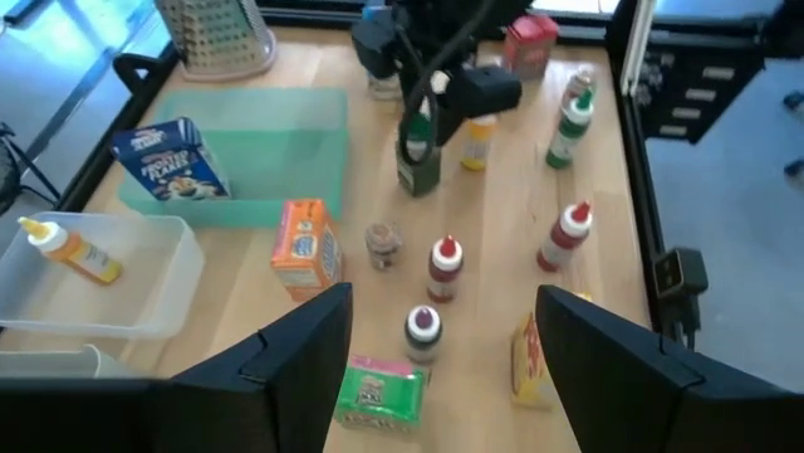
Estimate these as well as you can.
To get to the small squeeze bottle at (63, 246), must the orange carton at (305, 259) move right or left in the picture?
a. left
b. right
a. left
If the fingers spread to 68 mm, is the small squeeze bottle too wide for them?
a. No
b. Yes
a. No
